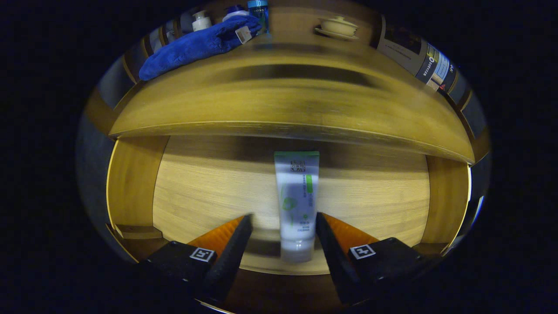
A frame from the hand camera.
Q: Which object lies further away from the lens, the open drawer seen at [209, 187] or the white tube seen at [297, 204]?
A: the open drawer
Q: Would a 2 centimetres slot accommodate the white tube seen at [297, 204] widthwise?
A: no
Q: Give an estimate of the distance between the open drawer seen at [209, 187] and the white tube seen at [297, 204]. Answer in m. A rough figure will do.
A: 0.11 metres
